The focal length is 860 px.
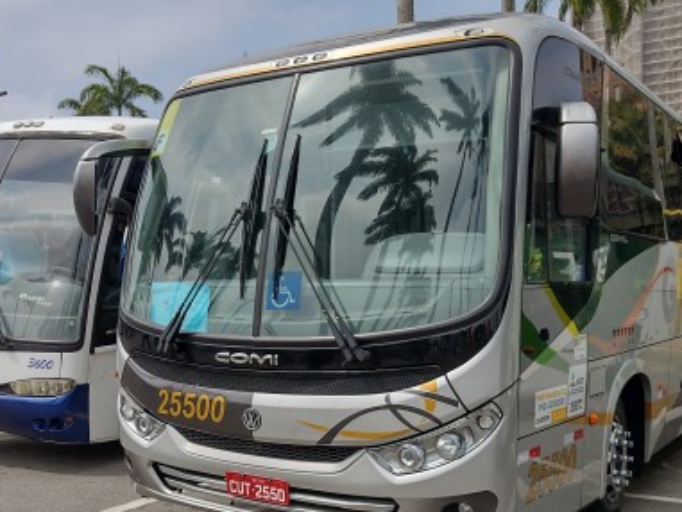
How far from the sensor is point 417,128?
181 inches

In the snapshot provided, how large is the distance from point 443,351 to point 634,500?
354 centimetres

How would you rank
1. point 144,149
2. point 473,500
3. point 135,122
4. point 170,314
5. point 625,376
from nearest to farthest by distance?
1. point 473,500
2. point 170,314
3. point 625,376
4. point 144,149
5. point 135,122

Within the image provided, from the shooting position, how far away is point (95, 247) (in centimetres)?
738

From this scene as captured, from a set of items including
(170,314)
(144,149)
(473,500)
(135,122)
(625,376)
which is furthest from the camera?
(135,122)

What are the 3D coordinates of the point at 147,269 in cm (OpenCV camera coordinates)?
(-120, 8, 524)

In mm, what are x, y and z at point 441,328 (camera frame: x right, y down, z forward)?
(480, 351, 4154)

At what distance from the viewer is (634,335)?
240 inches

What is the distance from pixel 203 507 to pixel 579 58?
346 cm

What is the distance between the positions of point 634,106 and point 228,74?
10.0 ft

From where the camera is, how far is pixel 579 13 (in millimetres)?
27914

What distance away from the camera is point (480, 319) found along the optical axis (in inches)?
164

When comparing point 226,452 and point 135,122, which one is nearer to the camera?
point 226,452

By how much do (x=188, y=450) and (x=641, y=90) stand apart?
442 centimetres

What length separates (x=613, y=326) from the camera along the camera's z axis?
18.6ft

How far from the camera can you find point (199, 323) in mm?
4758

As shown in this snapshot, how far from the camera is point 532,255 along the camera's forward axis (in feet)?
14.6

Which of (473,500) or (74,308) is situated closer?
(473,500)

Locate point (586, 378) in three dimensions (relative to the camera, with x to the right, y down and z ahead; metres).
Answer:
(1.45, 0.73, 5.16)

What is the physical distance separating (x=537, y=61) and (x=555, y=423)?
1.95m

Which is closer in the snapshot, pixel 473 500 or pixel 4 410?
pixel 473 500

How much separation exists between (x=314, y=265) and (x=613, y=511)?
291 cm

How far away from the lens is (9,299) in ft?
24.5
